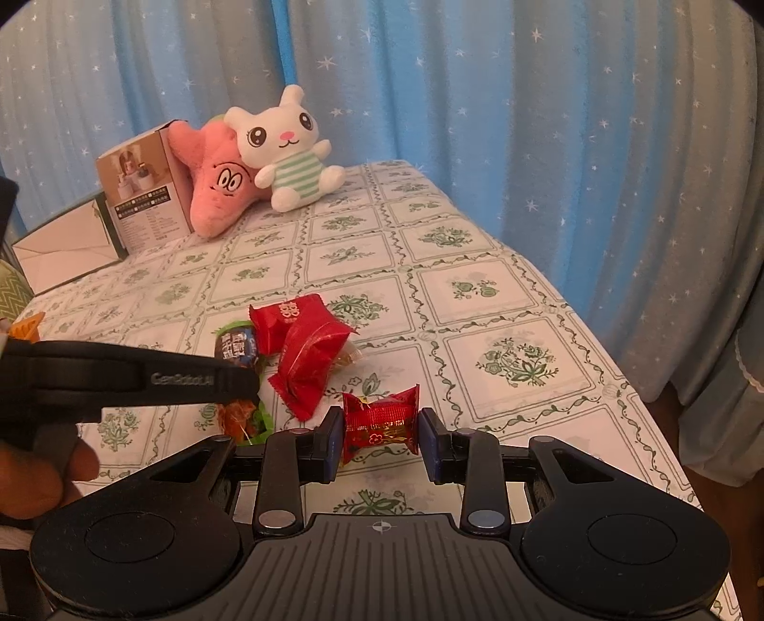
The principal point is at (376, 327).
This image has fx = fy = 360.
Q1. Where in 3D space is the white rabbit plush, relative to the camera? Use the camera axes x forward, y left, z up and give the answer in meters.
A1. (0.420, 0.139, 0.251)

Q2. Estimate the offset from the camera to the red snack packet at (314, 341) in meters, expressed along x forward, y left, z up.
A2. (0.206, 0.039, -0.007)

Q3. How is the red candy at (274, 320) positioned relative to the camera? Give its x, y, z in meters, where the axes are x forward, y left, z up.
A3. (0.248, 0.076, 0.007)

